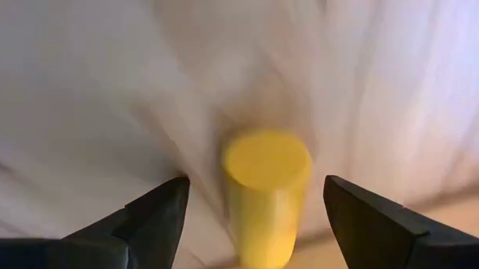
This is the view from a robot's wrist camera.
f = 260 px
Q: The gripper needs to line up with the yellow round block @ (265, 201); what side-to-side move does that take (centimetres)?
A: right 0.2 centimeters
